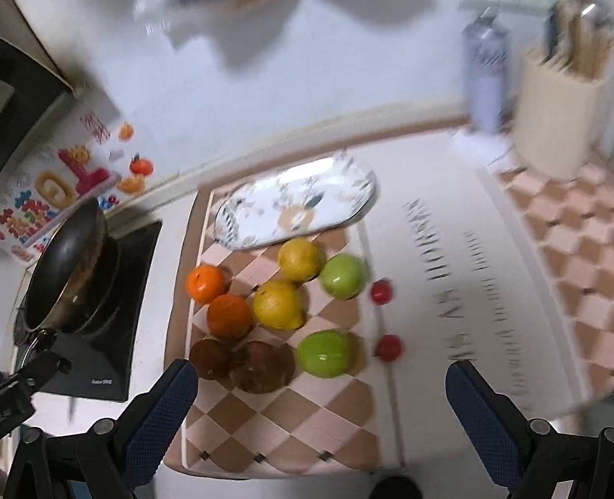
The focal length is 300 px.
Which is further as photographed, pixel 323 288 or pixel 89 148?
pixel 89 148

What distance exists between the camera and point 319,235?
0.465 m

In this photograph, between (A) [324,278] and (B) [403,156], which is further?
(B) [403,156]

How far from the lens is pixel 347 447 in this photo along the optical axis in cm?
28.1

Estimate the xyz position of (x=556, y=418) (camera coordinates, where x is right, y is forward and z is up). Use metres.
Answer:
(0.286, 0.215, -0.187)

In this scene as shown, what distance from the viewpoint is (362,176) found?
481 millimetres

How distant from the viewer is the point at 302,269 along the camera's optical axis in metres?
0.393

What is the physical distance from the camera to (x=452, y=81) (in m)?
0.481

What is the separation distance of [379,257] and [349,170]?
0.575ft

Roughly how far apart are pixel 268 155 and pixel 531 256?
0.516m

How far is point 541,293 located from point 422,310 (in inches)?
6.59

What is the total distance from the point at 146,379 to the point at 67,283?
0.688 ft

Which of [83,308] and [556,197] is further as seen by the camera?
[83,308]

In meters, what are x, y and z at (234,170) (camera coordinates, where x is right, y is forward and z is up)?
(-0.157, 0.630, 0.172)

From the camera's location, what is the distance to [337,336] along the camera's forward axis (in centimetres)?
32.1

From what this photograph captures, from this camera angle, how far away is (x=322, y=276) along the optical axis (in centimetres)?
38.0

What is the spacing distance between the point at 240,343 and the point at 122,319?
0.287m

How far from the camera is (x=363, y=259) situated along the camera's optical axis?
0.415 metres

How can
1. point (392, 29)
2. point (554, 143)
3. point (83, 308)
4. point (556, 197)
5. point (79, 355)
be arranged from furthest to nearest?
point (79, 355) > point (83, 308) > point (392, 29) > point (556, 197) > point (554, 143)

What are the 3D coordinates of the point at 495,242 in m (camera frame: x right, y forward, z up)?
(0.261, 0.364, 0.015)

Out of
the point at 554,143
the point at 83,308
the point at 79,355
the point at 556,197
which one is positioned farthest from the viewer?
the point at 79,355

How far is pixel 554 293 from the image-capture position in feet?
0.961

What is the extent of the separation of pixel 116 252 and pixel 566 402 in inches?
30.81
